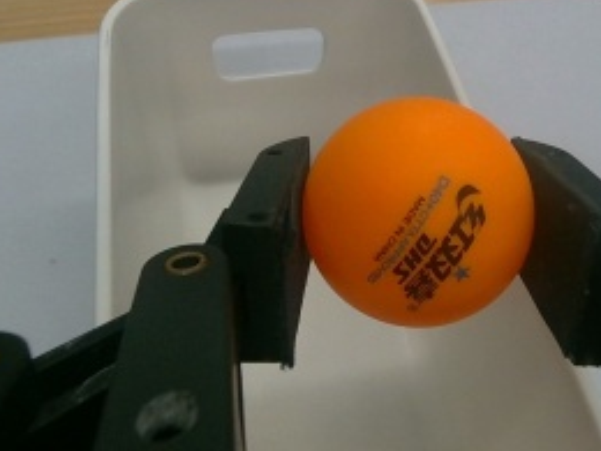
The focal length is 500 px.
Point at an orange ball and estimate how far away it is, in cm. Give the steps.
Position in the image: (417, 190)
Opposite edges: (303, 211), (532, 211)
Size in pixels = 532 − 303 = 229 px
Real size ≈ 4.1 cm
Depth = focal length × real size / size in pixels = 500 × 4.1 / 229 = 9.0 cm
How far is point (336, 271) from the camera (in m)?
0.087
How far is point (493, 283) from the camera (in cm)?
8.5
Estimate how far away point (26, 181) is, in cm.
22.4
